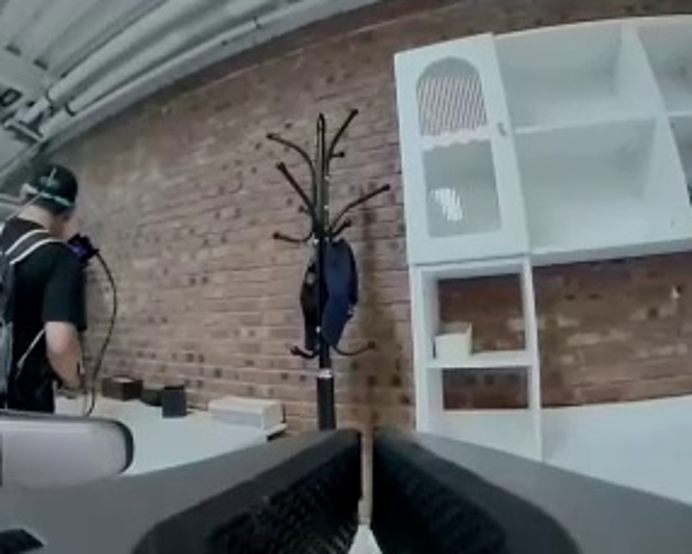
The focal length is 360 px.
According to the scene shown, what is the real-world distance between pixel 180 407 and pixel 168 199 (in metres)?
1.07

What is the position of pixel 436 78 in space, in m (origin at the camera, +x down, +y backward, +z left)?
(-0.576, -0.962, -0.262)

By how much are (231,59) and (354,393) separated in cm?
181.7

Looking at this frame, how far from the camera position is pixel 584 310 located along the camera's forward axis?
1.03 metres

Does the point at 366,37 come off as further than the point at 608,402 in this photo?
Yes

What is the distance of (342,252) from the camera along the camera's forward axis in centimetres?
102.8

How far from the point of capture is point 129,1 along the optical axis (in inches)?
66.72

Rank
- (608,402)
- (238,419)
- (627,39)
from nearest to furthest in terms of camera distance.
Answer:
1. (627,39)
2. (608,402)
3. (238,419)

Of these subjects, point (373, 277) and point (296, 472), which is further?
point (373, 277)

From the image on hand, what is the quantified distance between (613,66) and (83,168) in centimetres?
313.0

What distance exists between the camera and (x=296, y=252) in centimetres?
147.7

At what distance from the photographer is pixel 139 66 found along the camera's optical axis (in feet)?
5.75

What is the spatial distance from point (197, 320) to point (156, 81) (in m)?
1.54

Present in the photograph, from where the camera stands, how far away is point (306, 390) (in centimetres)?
139.4

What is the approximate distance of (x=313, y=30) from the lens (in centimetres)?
159.1

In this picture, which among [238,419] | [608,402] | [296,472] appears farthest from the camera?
[238,419]

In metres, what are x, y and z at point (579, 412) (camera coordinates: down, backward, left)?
(0.406, -0.936, -0.674)

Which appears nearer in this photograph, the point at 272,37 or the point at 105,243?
the point at 272,37

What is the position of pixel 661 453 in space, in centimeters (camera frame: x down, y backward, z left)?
(44.0, -67.2, -74.7)

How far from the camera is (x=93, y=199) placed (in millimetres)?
2196

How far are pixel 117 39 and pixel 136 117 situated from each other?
1.949 ft

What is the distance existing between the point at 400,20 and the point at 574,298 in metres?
1.36

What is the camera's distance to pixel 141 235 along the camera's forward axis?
191.2 centimetres
